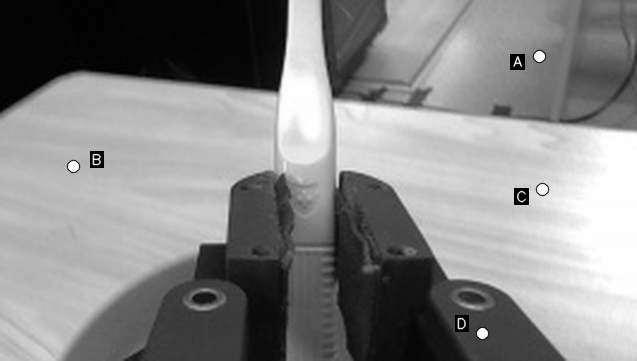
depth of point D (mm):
66
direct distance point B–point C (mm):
318
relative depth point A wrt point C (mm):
1438
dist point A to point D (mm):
1848
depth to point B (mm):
380
